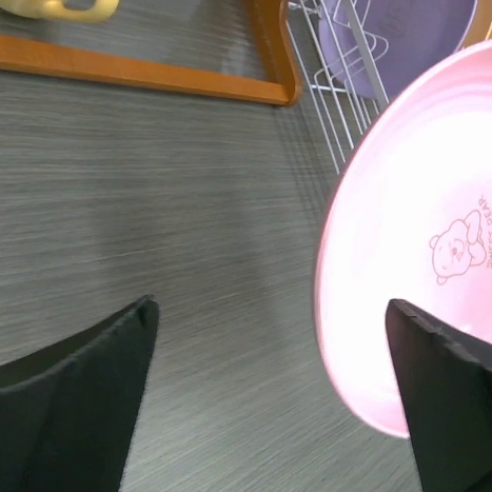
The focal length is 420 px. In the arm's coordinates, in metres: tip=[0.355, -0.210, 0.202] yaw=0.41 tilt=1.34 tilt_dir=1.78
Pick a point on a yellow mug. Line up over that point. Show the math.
Yellow mug: pixel (87, 15)
Spot straight below the gripper: (104, 360)
Offset right in the picture ~ -0.069 m
Offset up in the picture ~ 0.189 m
Picture right, in the arm's axes = (cos(yaw), sin(yaw)) = (cos(0.41), sin(0.41)) = (0.917, 0.399)
Picture up, in the arm's axes = (-sin(yaw), cos(yaw)) = (-0.399, 0.917)
Move = offset right * picture right + offset up * picture up = -0.069 * (0.917, 0.399) + 0.189 * (-0.399, 0.917) = (-0.139, 0.146) m
New position = tip + move = (0.355, -0.210) + (-0.139, 0.146) = (0.216, -0.064) m
Distance to move = sqrt((-0.139)**2 + 0.146**2) = 0.202 m
Lined up before the move (within 0.02 m)? 0.202 >= 0.02, so no
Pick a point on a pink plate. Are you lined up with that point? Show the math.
Pink plate: pixel (486, 173)
Spot straight below the gripper: (104, 360)
Offset right in the picture ~ 0.098 m
Offset up in the picture ~ 0.075 m
Picture right, in the arm's axes = (cos(yaw), sin(yaw)) = (cos(0.41), sin(0.41)) = (0.917, 0.399)
Picture up, in the arm's axes = (-sin(yaw), cos(yaw)) = (-0.399, 0.917)
Move = offset right * picture right + offset up * picture up = 0.098 * (0.917, 0.399) + 0.075 * (-0.399, 0.917) = (0.060, 0.108) m
New position = tip + move = (0.355, -0.210) + (0.060, 0.108) = (0.415, -0.102) m
Distance to move = sqrt(0.060**2 + 0.108**2) = 0.124 m
Lined up (within 0.02 m)? 0.124 >= 0.02, so no
